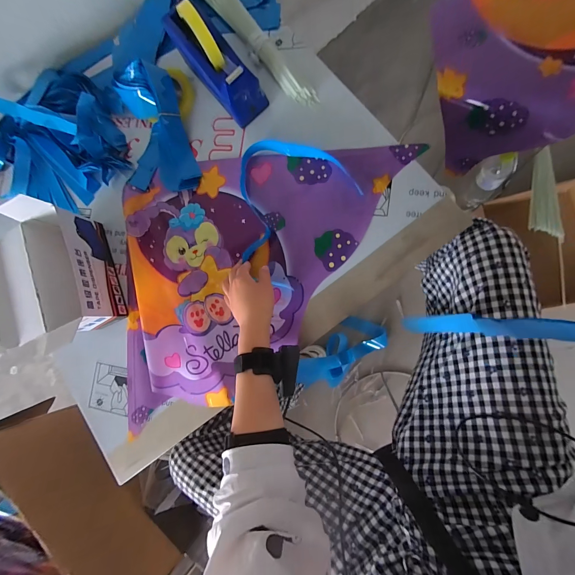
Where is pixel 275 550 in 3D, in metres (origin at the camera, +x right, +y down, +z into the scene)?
(-0.010, 0.225, 0.244)

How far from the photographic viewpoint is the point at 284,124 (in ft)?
1.819

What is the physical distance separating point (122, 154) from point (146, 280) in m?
0.297

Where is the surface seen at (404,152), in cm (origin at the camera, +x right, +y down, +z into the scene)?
(20.2, -23.2, 49.8)

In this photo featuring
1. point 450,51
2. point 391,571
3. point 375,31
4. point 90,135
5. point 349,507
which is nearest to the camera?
point 391,571

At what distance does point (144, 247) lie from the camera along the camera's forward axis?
1.823ft

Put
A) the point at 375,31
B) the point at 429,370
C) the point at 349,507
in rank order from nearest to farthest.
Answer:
the point at 349,507 < the point at 429,370 < the point at 375,31

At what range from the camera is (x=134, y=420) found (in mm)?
553

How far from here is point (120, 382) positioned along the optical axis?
0.585 m

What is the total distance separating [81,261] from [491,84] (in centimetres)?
79.8

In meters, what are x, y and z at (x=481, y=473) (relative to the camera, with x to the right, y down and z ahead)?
(0.250, 0.239, 0.367)

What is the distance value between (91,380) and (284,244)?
480 millimetres

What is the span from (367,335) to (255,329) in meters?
0.616

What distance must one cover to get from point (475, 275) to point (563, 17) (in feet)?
1.639

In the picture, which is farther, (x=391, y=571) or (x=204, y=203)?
(x=204, y=203)

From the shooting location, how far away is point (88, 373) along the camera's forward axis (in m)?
0.586

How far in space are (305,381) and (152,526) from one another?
1.969 feet

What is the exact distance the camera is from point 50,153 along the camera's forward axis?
0.650 meters

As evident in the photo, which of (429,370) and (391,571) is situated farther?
(429,370)

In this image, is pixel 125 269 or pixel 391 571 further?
pixel 125 269

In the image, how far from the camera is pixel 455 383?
0.426 meters

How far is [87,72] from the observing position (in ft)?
2.071

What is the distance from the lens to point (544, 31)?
51.3 cm
